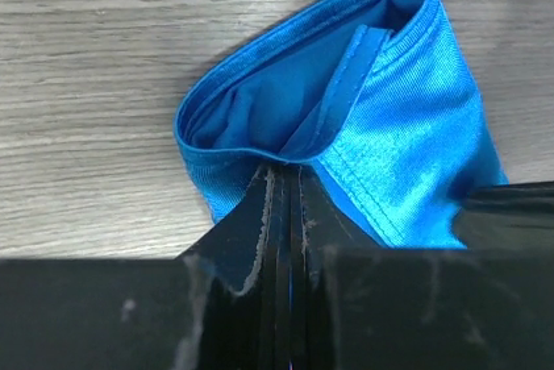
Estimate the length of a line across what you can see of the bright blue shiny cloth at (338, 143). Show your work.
Actual span ~ 9.7 cm
Edge pixels: (206, 200), (476, 84)
Span in pixels = sqrt((476 - 206)**2 + (200 - 84)**2) = 294 px
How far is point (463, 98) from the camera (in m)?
0.172
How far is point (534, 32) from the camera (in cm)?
18.5
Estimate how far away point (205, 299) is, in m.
0.036
